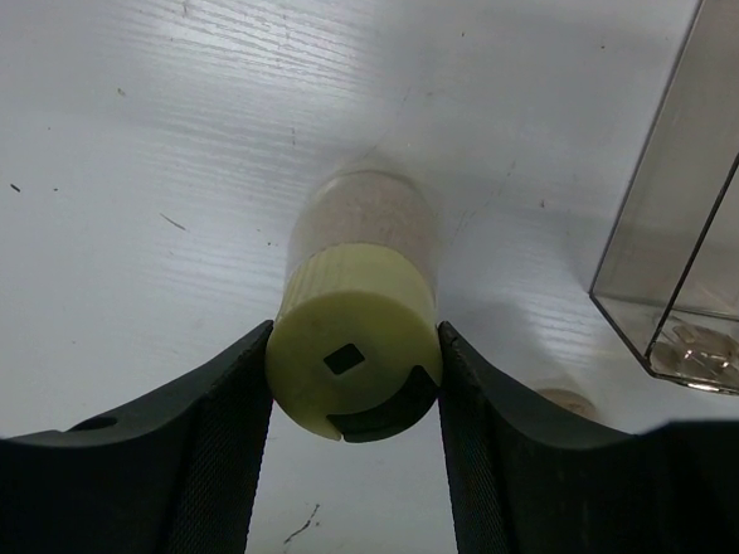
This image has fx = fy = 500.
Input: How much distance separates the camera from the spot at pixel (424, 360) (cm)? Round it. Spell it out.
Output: Twelve centimetres.
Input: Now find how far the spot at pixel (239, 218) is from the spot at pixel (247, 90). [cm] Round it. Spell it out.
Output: Six centimetres.
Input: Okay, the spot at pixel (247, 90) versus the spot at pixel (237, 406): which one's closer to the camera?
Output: The spot at pixel (237, 406).
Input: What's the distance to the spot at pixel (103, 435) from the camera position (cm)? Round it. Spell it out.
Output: Seven centimetres.
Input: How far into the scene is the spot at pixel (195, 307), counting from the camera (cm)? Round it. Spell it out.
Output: Twenty-four centimetres.
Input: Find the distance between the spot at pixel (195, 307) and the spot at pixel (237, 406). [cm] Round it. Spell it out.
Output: Fifteen centimetres.
